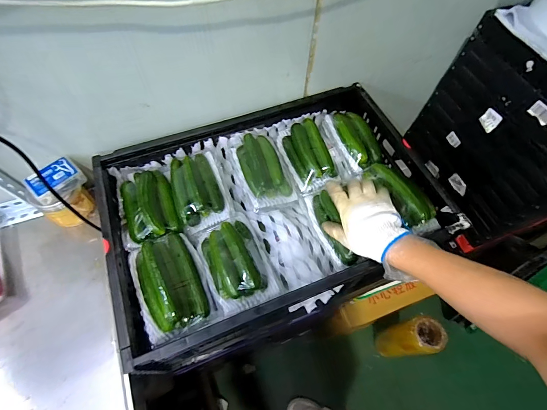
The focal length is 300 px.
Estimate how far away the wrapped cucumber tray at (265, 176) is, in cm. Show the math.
Endpoints: (247, 132), (277, 207)
True span: about 16.9 cm
Span in the image = sqrt((277 - 247)^2 + (207 - 132)^2) = 81 px
Depth = focal length * true span / span in the image = 300 * 16.9 / 81 = 62.6 cm
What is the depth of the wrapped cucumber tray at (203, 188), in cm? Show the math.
Endpoints: (185, 155), (204, 228)
True span: about 15.0 cm
Span in the image = sqrt((204 - 185)^2 + (228 - 155)^2) = 75 px
Depth = focal length * true span / span in the image = 300 * 15.0 / 75 = 60.0 cm
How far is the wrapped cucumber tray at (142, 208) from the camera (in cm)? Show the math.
Endpoints: (113, 167), (131, 249)
True span: about 16.1 cm
Span in the image = sqrt((131 - 113)^2 + (249 - 167)^2) = 84 px
Depth = focal length * true span / span in the image = 300 * 16.1 / 84 = 57.5 cm
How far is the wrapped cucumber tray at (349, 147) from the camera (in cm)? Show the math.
Endpoints: (332, 112), (360, 175)
True span: about 15.6 cm
Span in the image = sqrt((360 - 332)^2 + (175 - 112)^2) = 69 px
Depth = focal length * true span / span in the image = 300 * 15.6 / 69 = 67.8 cm
